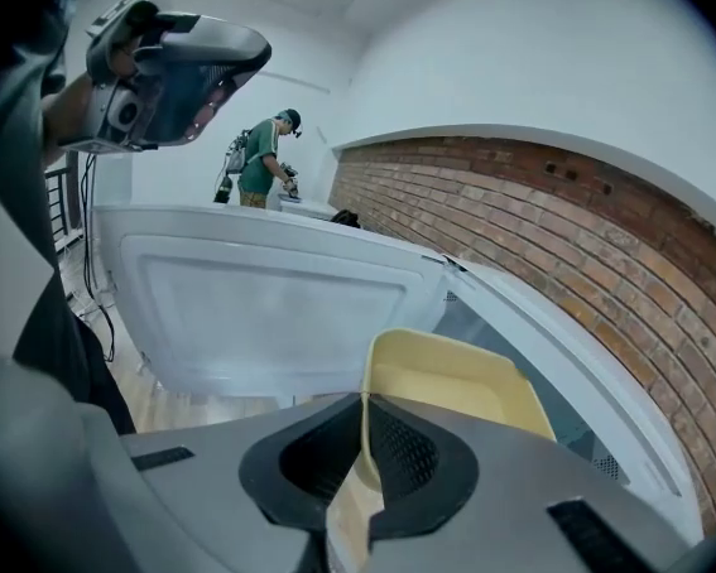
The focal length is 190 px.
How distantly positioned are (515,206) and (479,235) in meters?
0.17

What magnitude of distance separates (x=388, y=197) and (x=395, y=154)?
31.2 centimetres

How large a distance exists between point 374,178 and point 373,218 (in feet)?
1.12

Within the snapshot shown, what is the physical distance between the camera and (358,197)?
1.59 metres

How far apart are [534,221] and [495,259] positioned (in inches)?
7.29

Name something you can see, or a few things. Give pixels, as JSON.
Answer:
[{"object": "container", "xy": [464, 380]}]

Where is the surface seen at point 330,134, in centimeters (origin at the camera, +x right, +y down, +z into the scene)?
(-35.5, -181.4, 195.2)

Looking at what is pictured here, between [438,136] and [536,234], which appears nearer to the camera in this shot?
[536,234]

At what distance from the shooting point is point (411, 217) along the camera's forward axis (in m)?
0.99

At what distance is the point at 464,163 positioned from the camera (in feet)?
2.26

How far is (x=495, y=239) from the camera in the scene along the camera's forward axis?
0.58 m

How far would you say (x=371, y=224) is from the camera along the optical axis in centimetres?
135.4

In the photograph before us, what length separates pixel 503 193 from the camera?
54.5cm

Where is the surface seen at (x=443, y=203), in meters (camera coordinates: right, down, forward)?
(0.390, -0.387, 0.794)

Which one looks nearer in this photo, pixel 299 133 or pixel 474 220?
pixel 474 220

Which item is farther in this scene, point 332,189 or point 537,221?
point 332,189

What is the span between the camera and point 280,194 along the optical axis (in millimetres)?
1766

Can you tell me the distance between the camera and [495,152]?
1.813 ft
